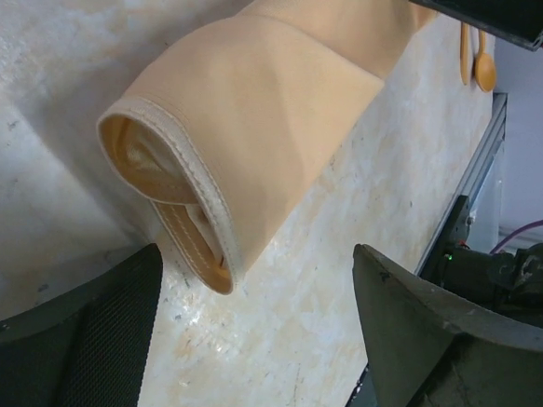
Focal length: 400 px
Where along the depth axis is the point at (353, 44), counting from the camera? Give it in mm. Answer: 200 millimeters
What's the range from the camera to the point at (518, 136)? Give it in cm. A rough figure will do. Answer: 65 centimeters
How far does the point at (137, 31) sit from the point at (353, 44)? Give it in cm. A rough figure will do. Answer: 11 centimeters
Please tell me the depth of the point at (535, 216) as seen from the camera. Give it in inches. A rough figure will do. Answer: 29 inches
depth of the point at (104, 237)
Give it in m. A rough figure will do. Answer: 0.13 meters
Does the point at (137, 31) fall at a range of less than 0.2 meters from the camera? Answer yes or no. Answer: yes
